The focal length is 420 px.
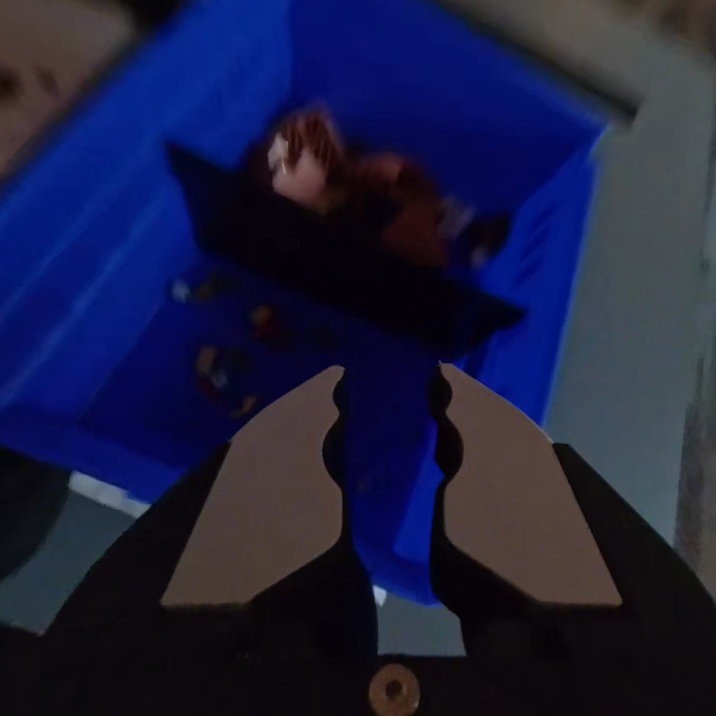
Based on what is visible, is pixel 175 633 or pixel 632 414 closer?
pixel 175 633

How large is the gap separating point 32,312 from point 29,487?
0.09m

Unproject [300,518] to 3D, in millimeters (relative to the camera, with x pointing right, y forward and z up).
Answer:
(-10, 74, -29)

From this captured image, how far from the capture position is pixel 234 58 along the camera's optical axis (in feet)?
0.82

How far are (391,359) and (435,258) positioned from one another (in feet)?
0.25

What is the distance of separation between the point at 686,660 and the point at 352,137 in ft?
1.16

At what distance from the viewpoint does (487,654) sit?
0.164 feet

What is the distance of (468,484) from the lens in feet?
0.26

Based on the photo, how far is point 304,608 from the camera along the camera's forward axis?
6.6 centimetres

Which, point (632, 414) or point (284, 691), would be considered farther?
point (632, 414)

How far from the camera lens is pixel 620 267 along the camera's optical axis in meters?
0.36

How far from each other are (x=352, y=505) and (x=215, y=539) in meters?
0.18

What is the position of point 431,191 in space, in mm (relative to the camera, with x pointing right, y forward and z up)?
(57, 328, 125)

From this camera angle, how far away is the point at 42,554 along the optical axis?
21.5 centimetres

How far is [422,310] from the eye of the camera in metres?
0.26

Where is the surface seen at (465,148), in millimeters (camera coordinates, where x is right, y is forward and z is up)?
(77, 305, 145)

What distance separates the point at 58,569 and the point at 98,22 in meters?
0.38

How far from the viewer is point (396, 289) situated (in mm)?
248

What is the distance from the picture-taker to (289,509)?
0.251 feet

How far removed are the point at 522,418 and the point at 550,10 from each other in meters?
0.58
